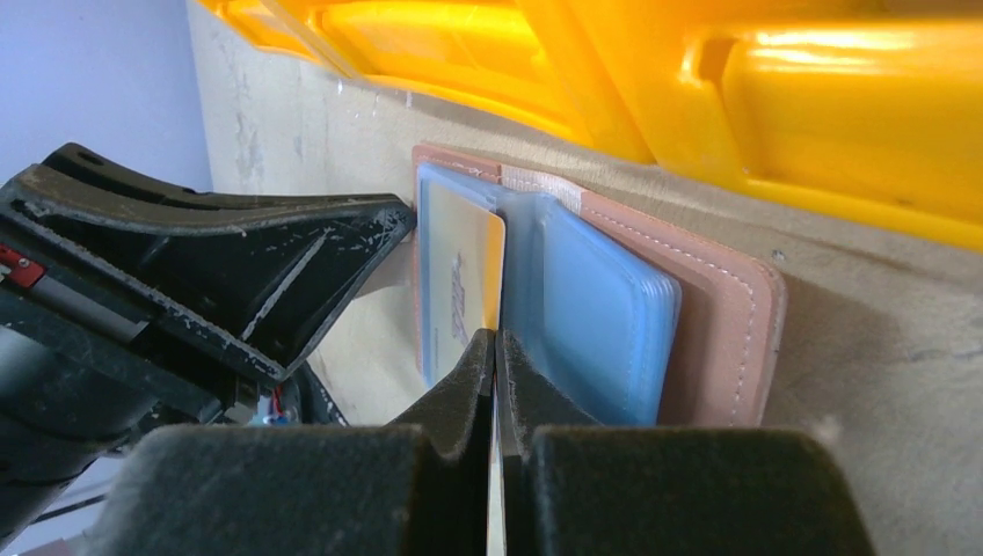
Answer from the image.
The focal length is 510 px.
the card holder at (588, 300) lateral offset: right by 2.1 cm
